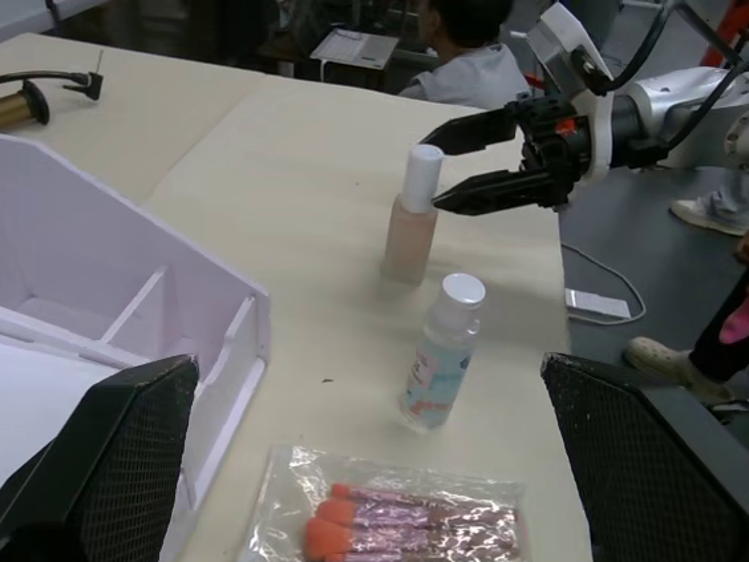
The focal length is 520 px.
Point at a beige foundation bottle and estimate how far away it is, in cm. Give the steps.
Position in the image: (411, 225)
Edges: (402, 280), (427, 144)
Size in the image = sqrt((427 - 402)**2 + (280 - 144)**2) = 138 px
True size ~ 10.8 cm
Depth = focal length * true size / size in the image = 520 * 10.8 / 138 = 40.7 cm
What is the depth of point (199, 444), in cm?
26.6
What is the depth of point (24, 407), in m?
0.178
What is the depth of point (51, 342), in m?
0.197
